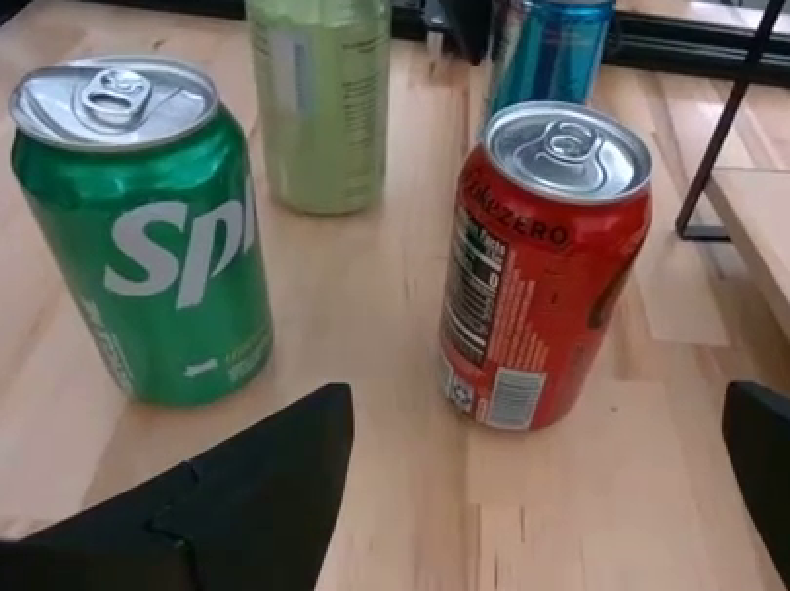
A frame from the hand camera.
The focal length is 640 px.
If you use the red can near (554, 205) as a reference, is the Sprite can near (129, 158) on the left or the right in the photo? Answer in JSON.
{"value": "left"}

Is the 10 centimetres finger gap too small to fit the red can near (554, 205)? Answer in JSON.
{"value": false}

